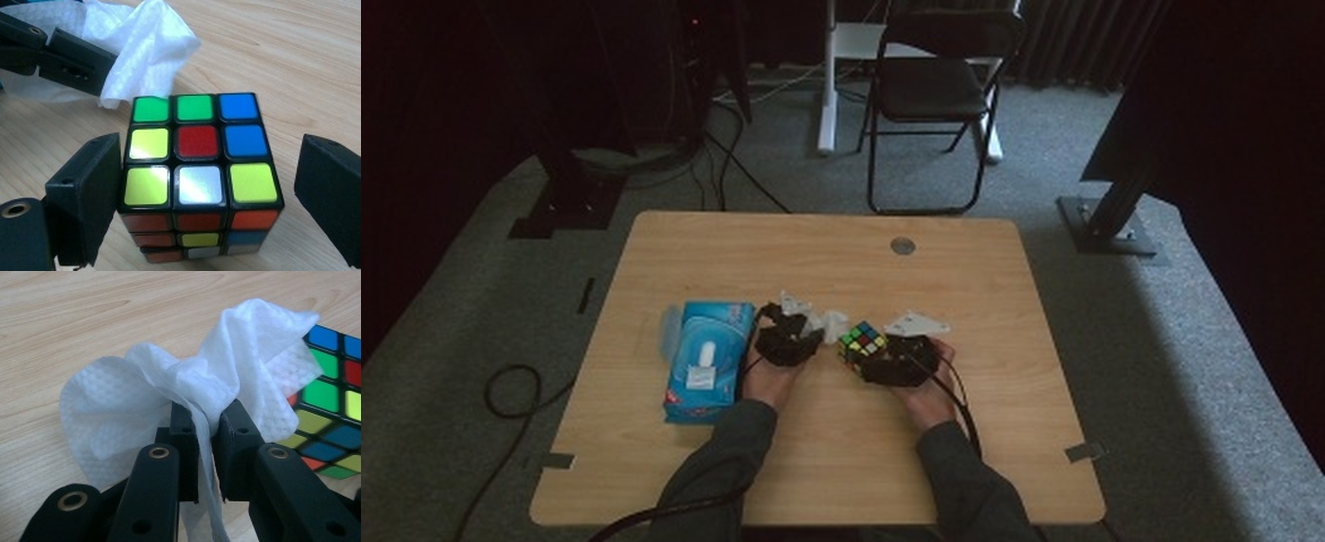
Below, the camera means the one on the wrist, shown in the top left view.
**Question:** The spot at pixel 58,71 closer than the cube at 199,172?
[A] No
[B] Yes
**Answer:** A

**Question:** The wipe at 136,45 closer than the spot at pixel 166,107?
[A] No
[B] Yes
**Answer:** A

**Question:** The spot at pixel 244,181 closer than the spot at pixel 199,24?
[A] Yes
[B] No
**Answer:** A

**Question:** The spot at pixel 360,145 closer than the spot at pixel 259,65?
[A] No
[B] Yes
**Answer:** B

**Question:** Estimate how far from the lens the spot at pixel 21,101 is.
[A] 0.209 m
[B] 0.323 m
**Answer:** A

**Question:** How long would a straight line from the spot at pixel 360,145 to the wipe at 136,45 be?
[A] 0.046 m
[B] 0.146 m
[C] 0.067 m
[D] 0.099 m
**Answer:** B

